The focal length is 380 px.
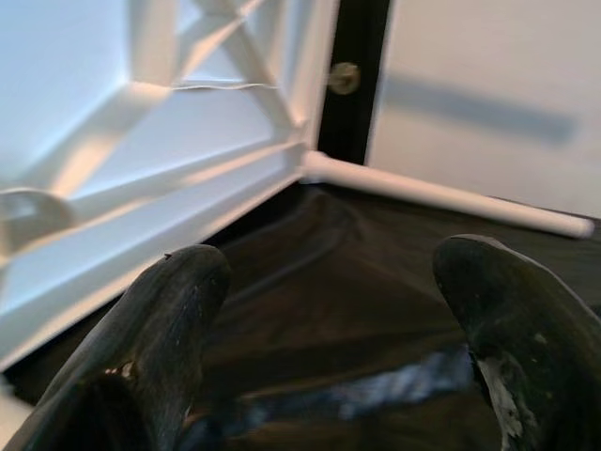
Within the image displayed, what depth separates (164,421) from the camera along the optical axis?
6.7 cm

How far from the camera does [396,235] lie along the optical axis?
42.2 centimetres

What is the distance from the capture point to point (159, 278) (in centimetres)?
7.4

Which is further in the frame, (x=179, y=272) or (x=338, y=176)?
(x=338, y=176)

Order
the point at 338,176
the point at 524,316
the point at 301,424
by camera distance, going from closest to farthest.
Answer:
the point at 524,316
the point at 301,424
the point at 338,176

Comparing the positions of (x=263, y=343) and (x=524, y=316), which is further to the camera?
(x=263, y=343)

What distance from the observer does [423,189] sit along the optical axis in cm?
50.8

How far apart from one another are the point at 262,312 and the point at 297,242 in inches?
4.76

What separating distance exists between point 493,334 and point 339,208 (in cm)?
40.5

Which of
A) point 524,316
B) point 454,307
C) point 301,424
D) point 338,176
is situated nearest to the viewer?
point 524,316

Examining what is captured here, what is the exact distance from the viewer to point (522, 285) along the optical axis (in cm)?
6.9

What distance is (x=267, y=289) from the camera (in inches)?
11.00

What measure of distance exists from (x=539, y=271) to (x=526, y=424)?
2.7 centimetres

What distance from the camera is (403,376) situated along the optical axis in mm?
217

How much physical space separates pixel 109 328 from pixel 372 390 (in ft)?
0.574

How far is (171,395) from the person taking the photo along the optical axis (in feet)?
0.224

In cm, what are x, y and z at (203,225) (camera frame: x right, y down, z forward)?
(-8.6, 0.5, 33.2)

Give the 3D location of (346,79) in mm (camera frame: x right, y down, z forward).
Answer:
(90, -278, 752)

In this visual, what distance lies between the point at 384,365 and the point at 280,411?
71 millimetres

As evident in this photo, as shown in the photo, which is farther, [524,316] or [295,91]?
[295,91]

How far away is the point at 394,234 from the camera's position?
1.391 ft

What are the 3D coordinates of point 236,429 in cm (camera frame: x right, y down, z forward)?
(-3.0, 9.6, 17.2)

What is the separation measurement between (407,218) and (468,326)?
408 mm
